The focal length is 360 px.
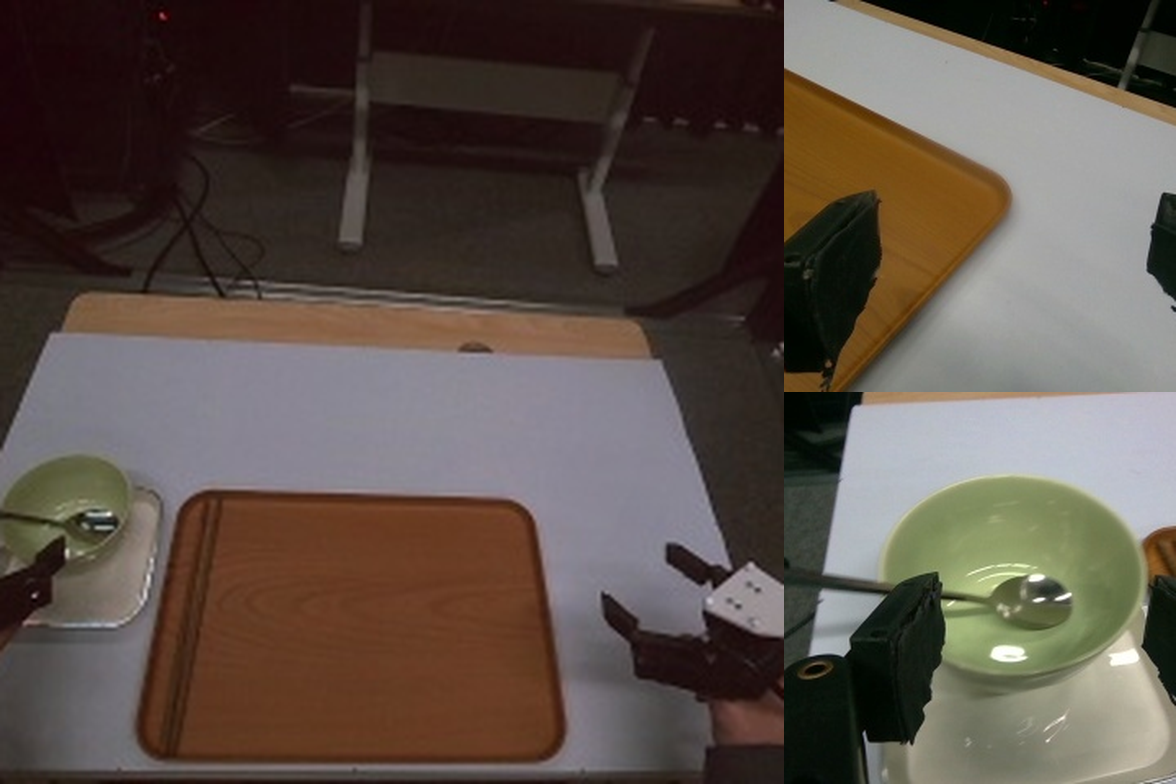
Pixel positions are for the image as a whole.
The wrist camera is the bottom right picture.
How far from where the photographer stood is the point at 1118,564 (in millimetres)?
175

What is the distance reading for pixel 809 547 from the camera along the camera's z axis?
43.55 inches

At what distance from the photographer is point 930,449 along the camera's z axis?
33.1 centimetres

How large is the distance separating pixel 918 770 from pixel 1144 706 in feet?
0.391

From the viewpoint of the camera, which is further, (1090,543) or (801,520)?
(801,520)

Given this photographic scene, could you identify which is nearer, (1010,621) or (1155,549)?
(1010,621)

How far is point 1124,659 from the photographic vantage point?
198 millimetres

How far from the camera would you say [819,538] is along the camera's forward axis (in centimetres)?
112.9

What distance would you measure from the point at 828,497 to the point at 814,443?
0.185 metres

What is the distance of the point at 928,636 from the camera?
8.8 cm

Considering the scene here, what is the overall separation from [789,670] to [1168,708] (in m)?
0.181

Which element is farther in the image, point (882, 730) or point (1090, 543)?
point (1090, 543)

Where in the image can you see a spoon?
(1026, 601)

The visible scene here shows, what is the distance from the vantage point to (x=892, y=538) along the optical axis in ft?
0.562

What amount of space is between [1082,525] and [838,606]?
0.516 ft

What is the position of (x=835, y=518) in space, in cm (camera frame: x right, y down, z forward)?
(-10.9, -5.3, 28.0)

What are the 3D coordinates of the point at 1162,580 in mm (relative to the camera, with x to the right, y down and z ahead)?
(49, -2, 91)

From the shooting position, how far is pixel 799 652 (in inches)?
35.83
